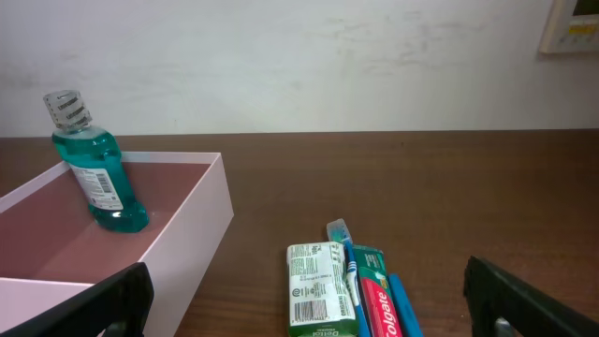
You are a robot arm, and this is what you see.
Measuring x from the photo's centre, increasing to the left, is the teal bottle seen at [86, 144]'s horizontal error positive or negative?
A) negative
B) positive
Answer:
B
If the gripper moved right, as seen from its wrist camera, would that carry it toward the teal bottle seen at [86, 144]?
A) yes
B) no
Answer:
B
